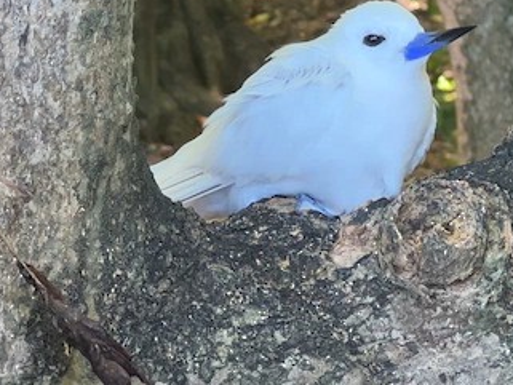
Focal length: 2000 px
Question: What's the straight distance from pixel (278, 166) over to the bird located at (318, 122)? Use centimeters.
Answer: 4.4 cm.

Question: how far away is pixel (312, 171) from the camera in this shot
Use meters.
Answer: 1.424 m.

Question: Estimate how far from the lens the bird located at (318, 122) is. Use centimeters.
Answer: 143.5 cm.

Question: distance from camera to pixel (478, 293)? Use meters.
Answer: 1.152 m.

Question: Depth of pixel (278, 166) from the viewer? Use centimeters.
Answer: 142.3 cm.

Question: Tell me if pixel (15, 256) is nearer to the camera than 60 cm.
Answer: No.

